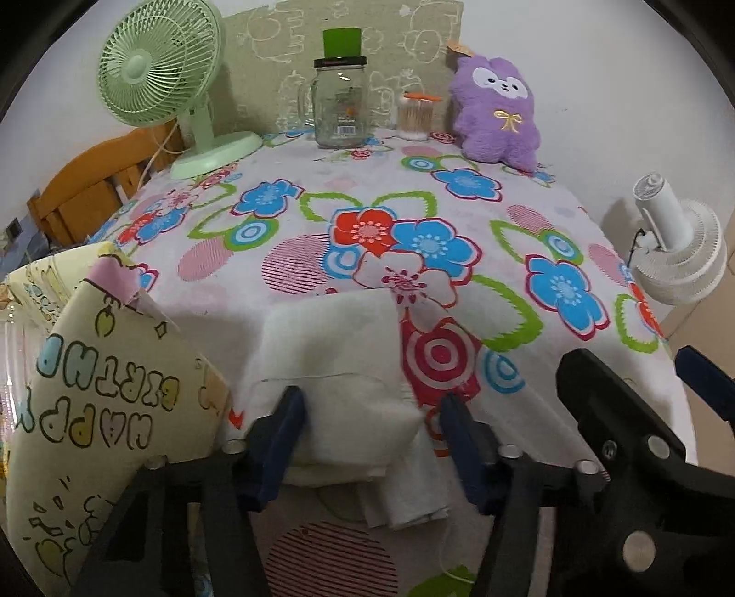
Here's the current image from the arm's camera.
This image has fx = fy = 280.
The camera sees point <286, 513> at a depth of 0.098m.
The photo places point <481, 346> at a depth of 0.150m.
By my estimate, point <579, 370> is 0.067m from the camera.
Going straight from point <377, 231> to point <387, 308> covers 0.110m.
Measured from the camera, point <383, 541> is 0.091m away.
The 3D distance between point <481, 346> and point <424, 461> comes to 0.077m.
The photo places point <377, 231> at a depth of 0.213m.
